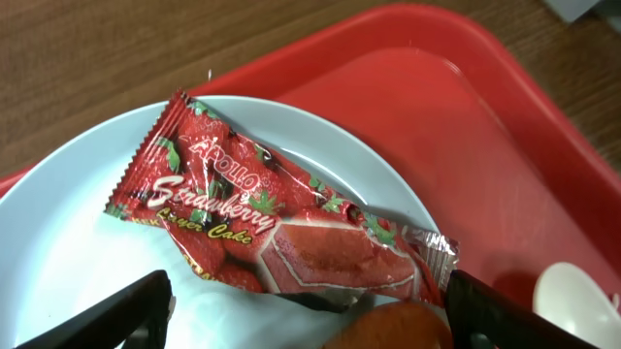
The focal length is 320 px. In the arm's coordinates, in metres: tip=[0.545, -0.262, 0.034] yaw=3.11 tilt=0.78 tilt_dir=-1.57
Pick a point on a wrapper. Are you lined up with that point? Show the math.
Wrapper: at (270, 234)
Going straight down, the gripper lands at: (308, 286)
Error right in the picture ≈ -0.015 m
Error up in the picture ≈ 0.018 m
Picture right, in the arm's axes = (cos(yaw), sin(yaw)) = (cos(3.11), sin(3.11)) = (-1.000, 0.032)
Picture up, in the arm's axes = (-sin(yaw), cos(yaw)) = (-0.032, -1.000)
Move = error right * picture right + error up * picture up = -0.015 * (-1.000, 0.032) + 0.018 * (-0.032, -1.000) = (0.014, -0.018) m
Target = tip + move = (0.545, -0.262) + (0.014, -0.018) = (0.559, -0.280) m
Distance to move = sqrt(0.014^2 + (-0.018)^2) = 0.023 m
Lined up (within 0.02 m)? 0.023 >= 0.02, so no
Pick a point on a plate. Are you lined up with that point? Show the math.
Plate: at (76, 253)
Going straight down, the gripper lands at: (308, 286)
Error right in the picture ≈ -0.097 m
Error up in the picture ≈ 0.011 m
Picture right, in the arm's axes = (cos(yaw), sin(yaw)) = (cos(3.11), sin(3.11)) = (-1.000, 0.032)
Picture up, in the arm's axes = (-sin(yaw), cos(yaw)) = (-0.032, -1.000)
Move = error right * picture right + error up * picture up = -0.097 * (-1.000, 0.032) + 0.011 * (-0.032, -1.000) = (0.097, -0.014) m
Target = tip + move = (0.545, -0.262) + (0.097, -0.014) = (0.642, -0.276) m
Distance to move = sqrt(0.097^2 + (-0.014)^2) = 0.098 m
Lined up (within 0.02 m)? 0.098 >= 0.02, so no
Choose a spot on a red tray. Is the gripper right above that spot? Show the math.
Red tray: at (404, 73)
Going straight down, the gripper lands at: (308, 286)
Error right in the picture ≈ 0.045 m
Error up in the picture ≈ 0.100 m
Picture right, in the arm's axes = (cos(yaw), sin(yaw)) = (cos(3.11), sin(3.11)) = (-1.000, 0.032)
Picture up, in the arm's axes = (-sin(yaw), cos(yaw)) = (-0.032, -1.000)
Move = error right * picture right + error up * picture up = 0.045 * (-1.000, 0.032) + 0.100 * (-0.032, -1.000) = (-0.048, -0.099) m
Target = tip + move = (0.545, -0.262) + (-0.048, -0.099) = (0.497, -0.361) m
Distance to move = sqrt((-0.048)^2 + (-0.099)^2) = 0.110 m
Lined up (within 0.02 m)? 0.110 >= 0.02, so no
